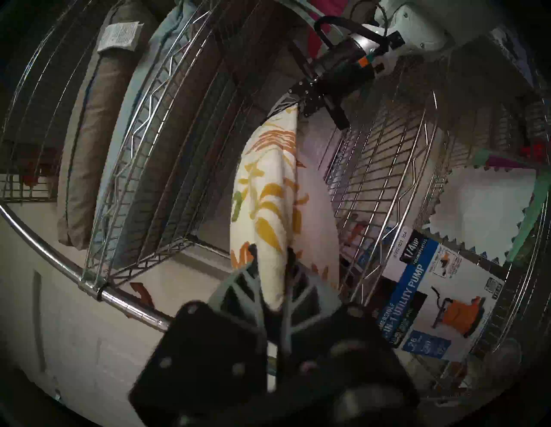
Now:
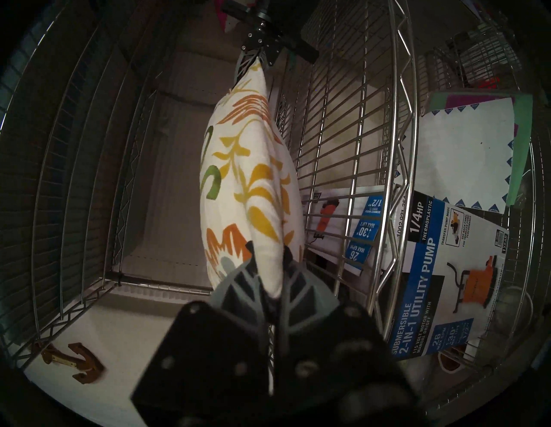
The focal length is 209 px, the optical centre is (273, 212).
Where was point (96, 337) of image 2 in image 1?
[158, 280]
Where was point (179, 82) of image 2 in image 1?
[268, 97]
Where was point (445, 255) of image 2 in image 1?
[431, 280]
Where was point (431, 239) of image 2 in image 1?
[420, 265]
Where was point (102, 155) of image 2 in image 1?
[208, 151]
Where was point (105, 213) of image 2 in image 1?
[199, 191]
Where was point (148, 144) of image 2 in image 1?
[235, 145]
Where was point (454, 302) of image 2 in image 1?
[433, 319]
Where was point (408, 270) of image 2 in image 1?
[397, 280]
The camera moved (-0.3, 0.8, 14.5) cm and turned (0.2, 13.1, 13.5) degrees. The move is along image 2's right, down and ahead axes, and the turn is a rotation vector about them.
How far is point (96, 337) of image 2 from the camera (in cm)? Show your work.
Match in image 1: (158, 280)
Lens distortion: too large to triangulate
Depth by eye ≈ 50.1 cm
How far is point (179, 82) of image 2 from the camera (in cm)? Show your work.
Match in image 1: (268, 97)
Lens distortion: too large to triangulate
Depth by eye ≈ 63.0 cm
